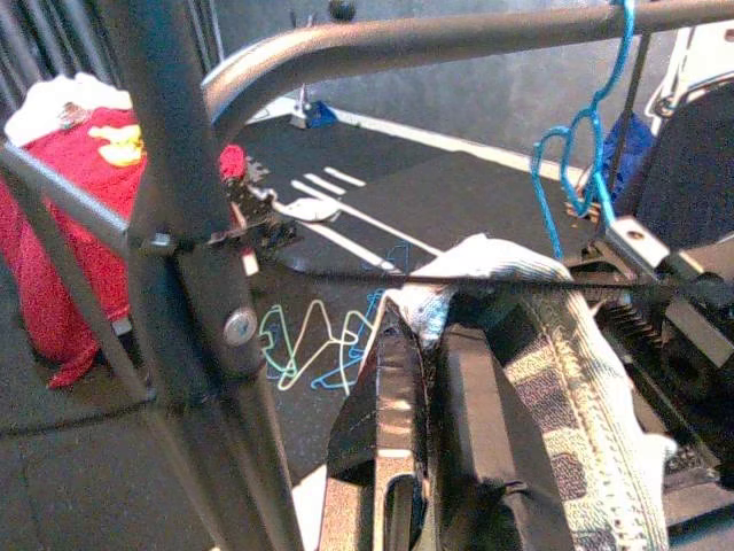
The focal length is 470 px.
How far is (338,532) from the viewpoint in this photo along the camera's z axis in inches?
2.43

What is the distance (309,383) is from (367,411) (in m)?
1.158

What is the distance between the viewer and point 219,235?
5.83 inches

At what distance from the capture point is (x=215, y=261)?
150mm

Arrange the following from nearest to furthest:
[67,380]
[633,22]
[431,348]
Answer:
1. [431,348]
2. [633,22]
3. [67,380]

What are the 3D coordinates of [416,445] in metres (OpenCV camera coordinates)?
(0.006, 0.023, 0.064)

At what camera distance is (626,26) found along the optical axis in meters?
0.287

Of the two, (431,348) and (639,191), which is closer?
(431,348)

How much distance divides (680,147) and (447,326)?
888 mm

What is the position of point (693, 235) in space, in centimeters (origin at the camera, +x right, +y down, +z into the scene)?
(52.4, -6.5, 76.6)

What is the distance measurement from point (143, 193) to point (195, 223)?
0.059 ft

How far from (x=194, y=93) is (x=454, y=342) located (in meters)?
0.103

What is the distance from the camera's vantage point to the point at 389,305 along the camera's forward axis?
0.098 m

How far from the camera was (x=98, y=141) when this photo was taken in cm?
134.8

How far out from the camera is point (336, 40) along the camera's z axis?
175 millimetres

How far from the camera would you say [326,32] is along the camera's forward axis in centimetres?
17.5

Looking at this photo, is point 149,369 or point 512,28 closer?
point 149,369

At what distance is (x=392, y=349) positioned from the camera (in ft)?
0.262

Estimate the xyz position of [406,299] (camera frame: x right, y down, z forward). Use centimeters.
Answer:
(0.7, 0.5, 9.4)

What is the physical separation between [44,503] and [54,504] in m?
0.023

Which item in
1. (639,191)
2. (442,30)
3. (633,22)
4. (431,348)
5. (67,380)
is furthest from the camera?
(67,380)
